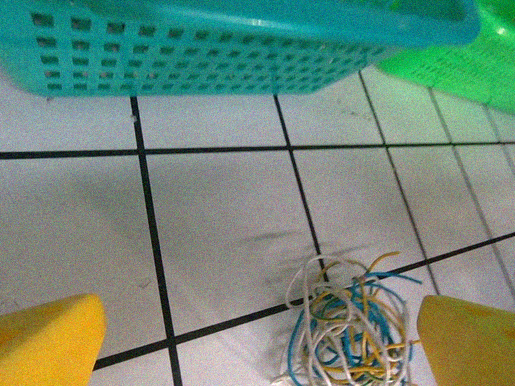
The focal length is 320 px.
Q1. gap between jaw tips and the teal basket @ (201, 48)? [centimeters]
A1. About 10.9 cm straight-line.

